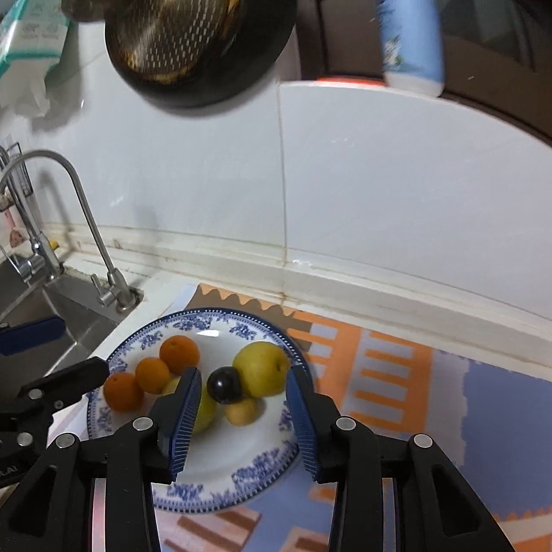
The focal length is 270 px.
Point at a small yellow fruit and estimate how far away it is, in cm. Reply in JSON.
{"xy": [242, 411], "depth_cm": 20.2}
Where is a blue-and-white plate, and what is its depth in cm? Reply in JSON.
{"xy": [253, 476], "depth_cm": 17.0}
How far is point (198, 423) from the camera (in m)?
0.20
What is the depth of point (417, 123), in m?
0.15
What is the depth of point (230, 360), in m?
0.26
